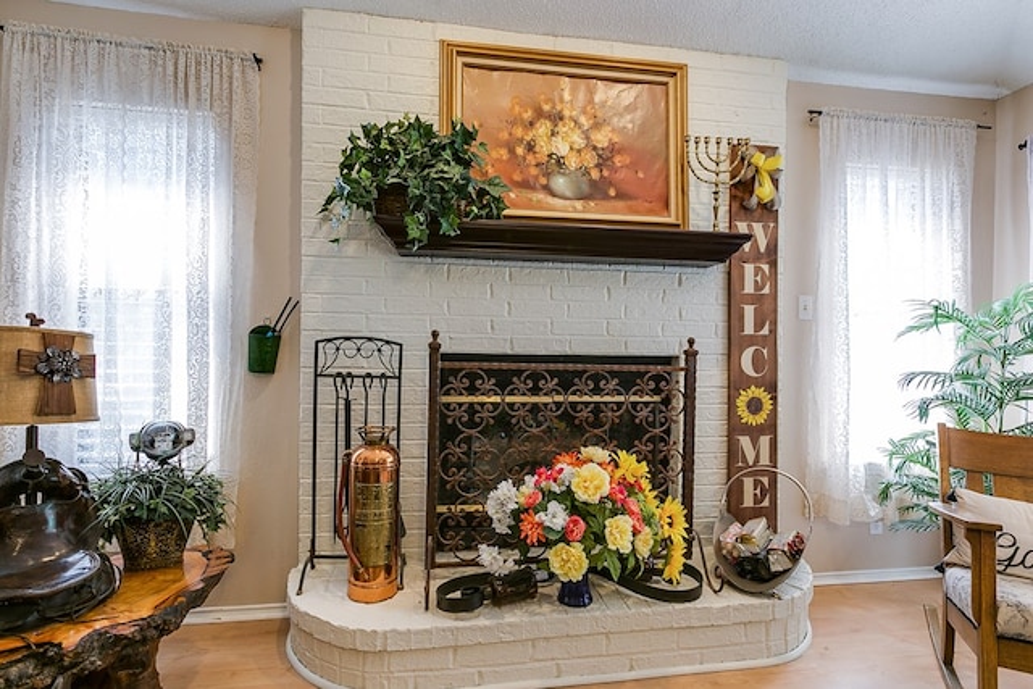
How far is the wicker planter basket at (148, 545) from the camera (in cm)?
195.6
